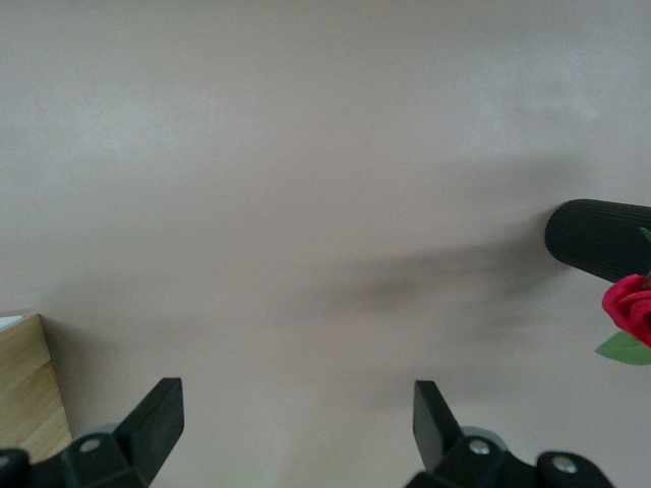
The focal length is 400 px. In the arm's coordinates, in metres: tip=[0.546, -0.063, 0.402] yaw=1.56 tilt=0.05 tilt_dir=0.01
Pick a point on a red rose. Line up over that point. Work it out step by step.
Red rose: pixel (627, 300)
Going straight down, the gripper lands at: (317, 239)
Offset right in the image ≈ 0.205 m
Offset up in the image ≈ 0.007 m, ignoring height (the point only appears below the landing spot because of the viewpoint)
Image right, in the arm's axes = (cos(yaw), sin(yaw)) = (cos(1.56), sin(1.56)) = (0.011, 1.000)
Image up, in the arm's axes = (-sin(yaw), cos(yaw)) = (-1.000, 0.011)
Move = offset right × image right + offset up × image up = 0.205 × (0.011, 1.000) + 0.007 × (-1.000, 0.011) = (-0.005, 0.205) m
New position = tip + move = (0.546, -0.063) + (-0.005, 0.205) = (0.541, 0.142) m
Distance to move = √((-0.005)² + 0.205²) = 0.205 m
Lined up to begin with (within 0.02 m)? 0.205 ≥ 0.02, so no
